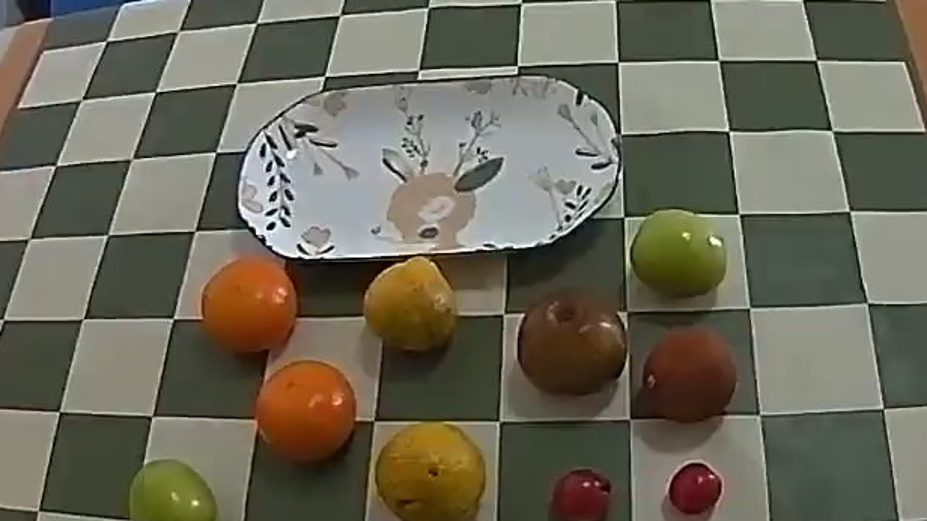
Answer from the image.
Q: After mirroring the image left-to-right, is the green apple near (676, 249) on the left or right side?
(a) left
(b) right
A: a
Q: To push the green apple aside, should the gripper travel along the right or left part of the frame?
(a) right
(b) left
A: a
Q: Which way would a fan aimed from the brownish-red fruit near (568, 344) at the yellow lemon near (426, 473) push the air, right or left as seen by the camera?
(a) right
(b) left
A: b
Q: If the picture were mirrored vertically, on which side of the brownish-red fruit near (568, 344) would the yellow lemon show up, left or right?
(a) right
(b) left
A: b
